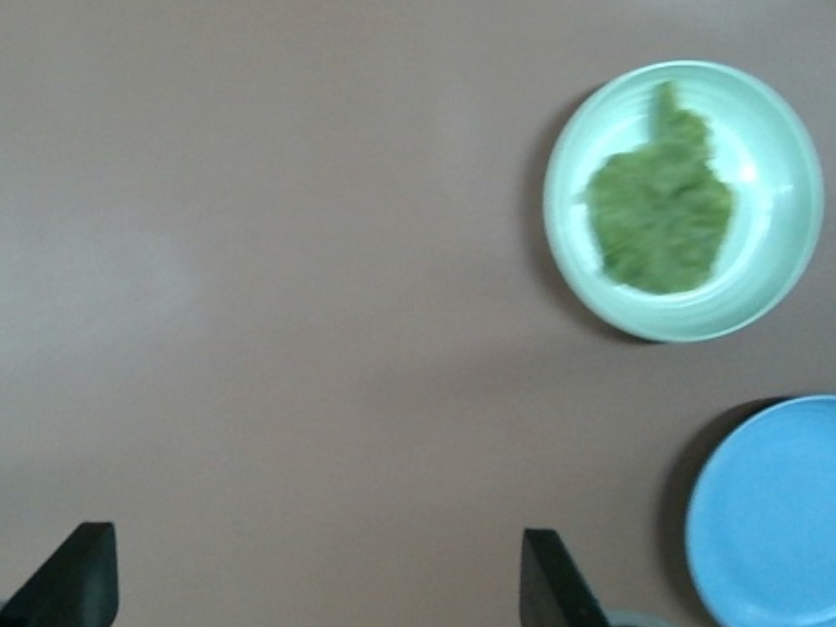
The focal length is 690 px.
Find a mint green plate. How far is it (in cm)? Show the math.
Location: (774, 248)
Opposite edges: (542, 201), (822, 201)
Apparent size = 822 − 542 = 280 px
Actual size ≈ 20.0 cm
Depth = focal length × actual size ÷ apparent size = 690 × 20.0 ÷ 280 = 49.3 cm
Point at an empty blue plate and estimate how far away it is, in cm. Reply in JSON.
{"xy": [810, 523], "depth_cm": 51.4}
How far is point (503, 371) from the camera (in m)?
0.511
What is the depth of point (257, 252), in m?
0.499
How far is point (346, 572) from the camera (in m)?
0.512
